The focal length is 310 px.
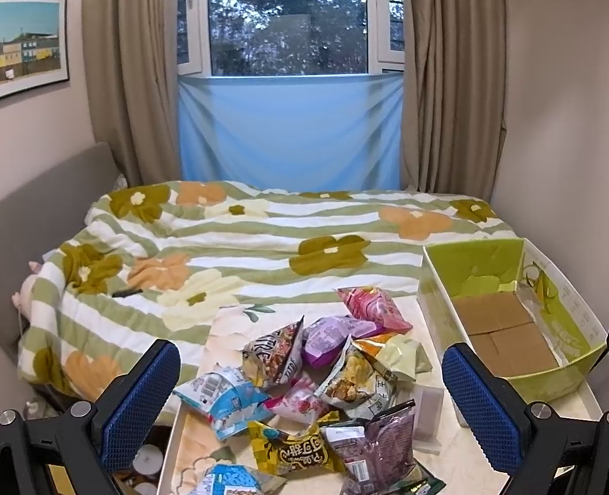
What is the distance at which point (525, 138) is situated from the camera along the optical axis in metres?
1.143

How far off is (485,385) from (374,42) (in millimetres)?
1737

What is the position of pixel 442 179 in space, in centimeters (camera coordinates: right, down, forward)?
(77.0, -38.9, 160.0)

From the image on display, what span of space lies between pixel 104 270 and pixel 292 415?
912mm

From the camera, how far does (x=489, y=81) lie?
123.1cm

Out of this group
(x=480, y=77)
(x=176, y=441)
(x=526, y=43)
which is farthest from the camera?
(x=480, y=77)

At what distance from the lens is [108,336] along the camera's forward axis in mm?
750

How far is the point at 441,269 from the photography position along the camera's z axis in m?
0.554

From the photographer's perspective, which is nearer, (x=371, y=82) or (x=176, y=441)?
(x=176, y=441)

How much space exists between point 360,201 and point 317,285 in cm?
59.9

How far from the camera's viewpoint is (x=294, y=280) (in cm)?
96.6

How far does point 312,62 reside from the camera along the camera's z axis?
1.446 m

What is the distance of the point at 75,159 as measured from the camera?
3.839 feet

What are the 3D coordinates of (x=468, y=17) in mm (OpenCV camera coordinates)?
(822, -1181, 1095)

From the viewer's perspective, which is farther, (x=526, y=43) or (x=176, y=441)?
(x=526, y=43)

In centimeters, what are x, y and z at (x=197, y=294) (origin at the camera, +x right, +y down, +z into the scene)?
(-33.8, 14.7, 93.4)

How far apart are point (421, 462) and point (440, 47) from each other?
1603 millimetres

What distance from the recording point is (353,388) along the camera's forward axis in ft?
1.156

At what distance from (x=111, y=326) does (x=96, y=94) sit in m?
1.296

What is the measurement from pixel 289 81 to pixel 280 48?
195 mm

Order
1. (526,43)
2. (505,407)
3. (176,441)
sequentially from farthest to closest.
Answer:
(526,43) > (176,441) > (505,407)

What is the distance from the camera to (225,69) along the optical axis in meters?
1.460

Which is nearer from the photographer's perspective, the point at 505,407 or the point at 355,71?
the point at 505,407
